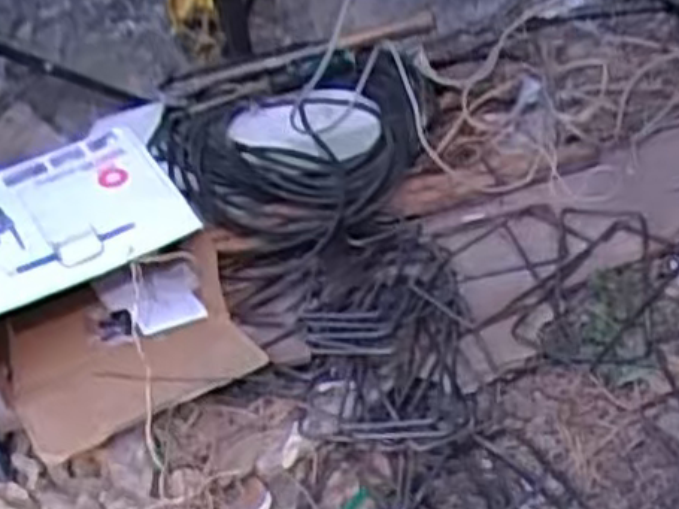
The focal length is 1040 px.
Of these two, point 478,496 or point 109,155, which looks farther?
point 109,155

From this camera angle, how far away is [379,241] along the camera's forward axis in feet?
3.68

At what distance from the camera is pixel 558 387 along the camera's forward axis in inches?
38.09

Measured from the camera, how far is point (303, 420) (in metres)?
0.94

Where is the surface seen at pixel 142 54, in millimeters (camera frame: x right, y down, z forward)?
(-248, -252, 1322)

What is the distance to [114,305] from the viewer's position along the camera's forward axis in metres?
1.03

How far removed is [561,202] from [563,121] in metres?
0.15

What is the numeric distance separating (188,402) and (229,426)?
0.04m

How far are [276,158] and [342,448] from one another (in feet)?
1.21

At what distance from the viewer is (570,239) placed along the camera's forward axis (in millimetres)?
1092

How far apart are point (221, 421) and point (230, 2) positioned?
1.881ft

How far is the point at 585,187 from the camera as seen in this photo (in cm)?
116.1

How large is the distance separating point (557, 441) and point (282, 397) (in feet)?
0.82

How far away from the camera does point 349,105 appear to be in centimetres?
121.9

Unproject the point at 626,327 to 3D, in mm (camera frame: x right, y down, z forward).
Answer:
(278, 71, 1006)

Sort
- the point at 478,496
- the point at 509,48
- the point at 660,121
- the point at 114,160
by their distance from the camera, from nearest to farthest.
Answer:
the point at 478,496
the point at 114,160
the point at 660,121
the point at 509,48

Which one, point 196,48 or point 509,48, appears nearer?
point 196,48

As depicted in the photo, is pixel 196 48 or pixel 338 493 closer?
pixel 338 493

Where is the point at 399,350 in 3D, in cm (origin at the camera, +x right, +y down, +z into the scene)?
(5.7, 9.1, 100.0)

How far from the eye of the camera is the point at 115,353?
99.1 cm

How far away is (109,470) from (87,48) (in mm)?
591

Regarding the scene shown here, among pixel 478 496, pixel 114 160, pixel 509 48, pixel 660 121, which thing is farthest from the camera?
pixel 509 48

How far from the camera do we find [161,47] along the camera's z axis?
1293mm
